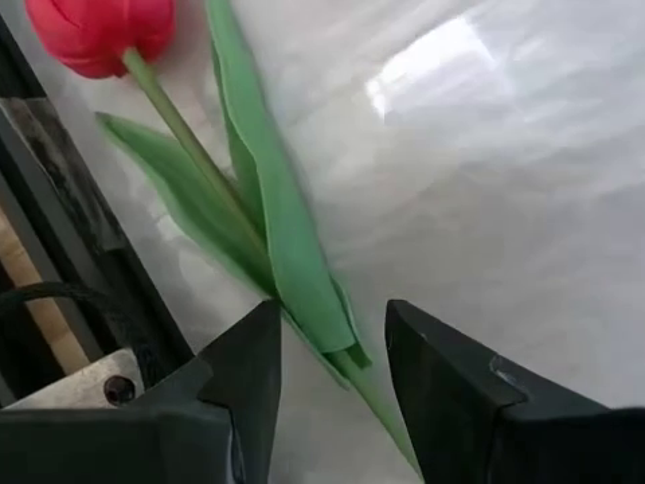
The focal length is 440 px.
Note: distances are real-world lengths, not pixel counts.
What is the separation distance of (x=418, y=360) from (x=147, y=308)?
3.14 inches

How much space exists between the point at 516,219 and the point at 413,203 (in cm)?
2.5

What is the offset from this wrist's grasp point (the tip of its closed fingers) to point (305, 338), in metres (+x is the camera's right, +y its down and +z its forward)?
(-0.007, 0.005, 0.005)

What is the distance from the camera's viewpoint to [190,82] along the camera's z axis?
0.384ft

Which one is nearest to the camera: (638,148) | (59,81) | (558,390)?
(558,390)

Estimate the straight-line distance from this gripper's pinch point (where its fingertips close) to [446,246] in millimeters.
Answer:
35

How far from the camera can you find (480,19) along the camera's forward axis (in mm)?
102

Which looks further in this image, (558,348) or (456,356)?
(558,348)

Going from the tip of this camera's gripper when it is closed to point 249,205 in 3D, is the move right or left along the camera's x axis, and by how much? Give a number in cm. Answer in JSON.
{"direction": "left", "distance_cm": 2.2}

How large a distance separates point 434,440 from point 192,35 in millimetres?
112

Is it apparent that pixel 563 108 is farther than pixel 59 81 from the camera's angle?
No

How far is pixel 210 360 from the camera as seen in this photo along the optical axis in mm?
72

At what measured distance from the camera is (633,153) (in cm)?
10.2

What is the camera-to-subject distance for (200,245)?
116 millimetres

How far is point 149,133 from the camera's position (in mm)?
120

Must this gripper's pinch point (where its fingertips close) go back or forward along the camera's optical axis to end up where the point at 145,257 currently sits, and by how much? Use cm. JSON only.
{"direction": "forward", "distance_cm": 1.9}

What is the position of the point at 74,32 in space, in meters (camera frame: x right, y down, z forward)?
(-0.058, -0.049, 0.098)

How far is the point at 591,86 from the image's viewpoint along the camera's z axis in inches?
3.97

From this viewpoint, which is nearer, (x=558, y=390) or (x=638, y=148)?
(x=558, y=390)

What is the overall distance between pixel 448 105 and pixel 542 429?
0.078 m

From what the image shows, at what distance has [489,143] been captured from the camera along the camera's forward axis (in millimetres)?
107

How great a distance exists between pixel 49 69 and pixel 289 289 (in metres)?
0.097

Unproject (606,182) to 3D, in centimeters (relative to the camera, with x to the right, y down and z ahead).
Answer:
(6.5, -1.4, 10.4)

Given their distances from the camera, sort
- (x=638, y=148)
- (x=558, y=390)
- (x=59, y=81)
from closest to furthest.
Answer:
(x=558, y=390), (x=638, y=148), (x=59, y=81)

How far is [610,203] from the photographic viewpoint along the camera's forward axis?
4.13 inches

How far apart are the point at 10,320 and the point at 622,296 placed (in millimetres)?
167

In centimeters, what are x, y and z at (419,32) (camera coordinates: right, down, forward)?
(2.3, -4.9, 10.5)
